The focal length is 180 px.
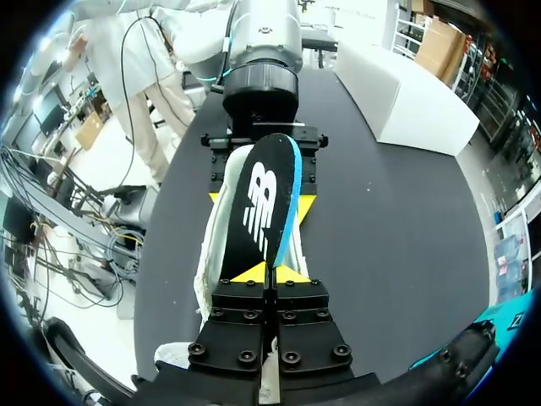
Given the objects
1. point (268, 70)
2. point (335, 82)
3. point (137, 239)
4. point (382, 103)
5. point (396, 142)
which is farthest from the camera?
point (137, 239)

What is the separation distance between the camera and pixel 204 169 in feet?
0.934

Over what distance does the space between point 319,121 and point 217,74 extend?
0.221 metres

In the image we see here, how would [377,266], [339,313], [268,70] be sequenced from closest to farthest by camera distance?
[268,70] → [339,313] → [377,266]

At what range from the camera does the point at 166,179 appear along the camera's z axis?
28.3 cm

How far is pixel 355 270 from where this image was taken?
7.67 inches

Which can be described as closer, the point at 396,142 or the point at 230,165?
the point at 230,165

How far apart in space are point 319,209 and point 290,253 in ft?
0.399

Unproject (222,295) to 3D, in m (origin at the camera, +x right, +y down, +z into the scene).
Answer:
(-0.023, 0.044, 0.072)

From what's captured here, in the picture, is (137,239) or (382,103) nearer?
(382,103)

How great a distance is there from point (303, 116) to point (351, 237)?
261 millimetres

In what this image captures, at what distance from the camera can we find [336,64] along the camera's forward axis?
0.449 m

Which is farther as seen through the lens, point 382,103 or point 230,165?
point 382,103

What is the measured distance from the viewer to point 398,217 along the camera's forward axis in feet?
0.731

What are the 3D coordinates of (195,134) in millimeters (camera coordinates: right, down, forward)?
(-161, -139, 337)

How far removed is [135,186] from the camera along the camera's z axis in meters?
0.763

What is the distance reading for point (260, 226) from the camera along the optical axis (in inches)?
4.41

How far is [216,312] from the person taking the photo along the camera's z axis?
67 mm

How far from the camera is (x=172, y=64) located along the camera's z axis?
0.586 metres

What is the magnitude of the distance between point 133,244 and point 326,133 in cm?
109.2

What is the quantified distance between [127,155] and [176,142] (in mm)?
516

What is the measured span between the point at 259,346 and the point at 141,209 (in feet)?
3.247

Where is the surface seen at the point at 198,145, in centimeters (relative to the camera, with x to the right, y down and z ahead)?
(-14.3, -10.4, 31.7)
